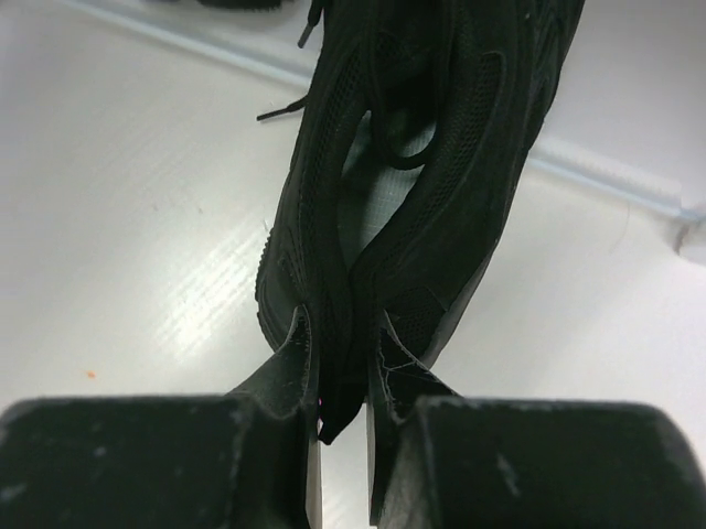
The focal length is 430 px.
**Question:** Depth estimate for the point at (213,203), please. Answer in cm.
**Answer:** 21.9 centimeters, roughly.

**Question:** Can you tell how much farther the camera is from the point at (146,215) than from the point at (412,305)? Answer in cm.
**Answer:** About 8.8 centimeters further away.

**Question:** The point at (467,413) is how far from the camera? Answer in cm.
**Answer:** 3.4 centimeters.

